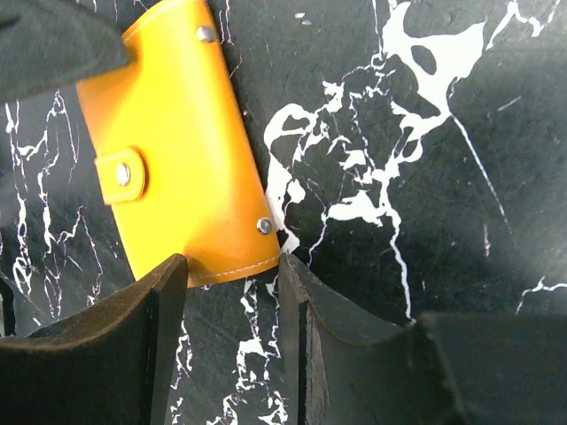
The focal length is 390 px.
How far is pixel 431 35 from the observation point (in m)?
0.111

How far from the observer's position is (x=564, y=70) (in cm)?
9.9

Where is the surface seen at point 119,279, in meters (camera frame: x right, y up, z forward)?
(-0.097, -0.039, 0.218)

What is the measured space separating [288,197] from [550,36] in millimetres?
87

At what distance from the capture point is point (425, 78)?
114 millimetres

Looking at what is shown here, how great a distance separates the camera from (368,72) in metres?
0.121

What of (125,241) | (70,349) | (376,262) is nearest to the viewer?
(70,349)

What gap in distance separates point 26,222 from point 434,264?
0.272 meters

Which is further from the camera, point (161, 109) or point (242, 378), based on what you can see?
point (242, 378)

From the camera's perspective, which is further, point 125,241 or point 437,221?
point 125,241

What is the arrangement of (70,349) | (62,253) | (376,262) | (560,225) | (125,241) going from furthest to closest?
1. (62,253)
2. (125,241)
3. (376,262)
4. (560,225)
5. (70,349)

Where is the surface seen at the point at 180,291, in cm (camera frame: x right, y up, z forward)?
(-3.7, -2.8, 13.4)

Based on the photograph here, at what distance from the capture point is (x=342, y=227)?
138 mm

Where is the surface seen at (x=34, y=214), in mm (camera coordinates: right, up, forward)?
(-173, -1, 252)

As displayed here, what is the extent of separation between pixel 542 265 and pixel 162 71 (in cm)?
13.7

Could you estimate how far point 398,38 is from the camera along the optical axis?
0.115m

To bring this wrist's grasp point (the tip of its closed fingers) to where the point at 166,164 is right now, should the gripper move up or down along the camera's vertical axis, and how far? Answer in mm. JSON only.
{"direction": "up", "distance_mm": 38}

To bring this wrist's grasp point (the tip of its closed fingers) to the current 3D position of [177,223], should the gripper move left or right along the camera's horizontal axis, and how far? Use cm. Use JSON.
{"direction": "left", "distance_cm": 2.2}

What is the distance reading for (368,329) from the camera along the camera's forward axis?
2.91 inches

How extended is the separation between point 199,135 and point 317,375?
3.82 inches

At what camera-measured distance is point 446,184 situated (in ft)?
0.387

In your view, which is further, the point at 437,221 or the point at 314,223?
the point at 314,223

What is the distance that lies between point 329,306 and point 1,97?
12.4 centimetres

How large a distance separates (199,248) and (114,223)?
0.084 meters

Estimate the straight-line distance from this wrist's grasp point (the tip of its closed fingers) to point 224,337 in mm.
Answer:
55

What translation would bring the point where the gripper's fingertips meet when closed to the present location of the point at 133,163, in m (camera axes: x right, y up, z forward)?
(-0.041, 0.039, 0.005)

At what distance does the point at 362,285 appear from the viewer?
0.140m
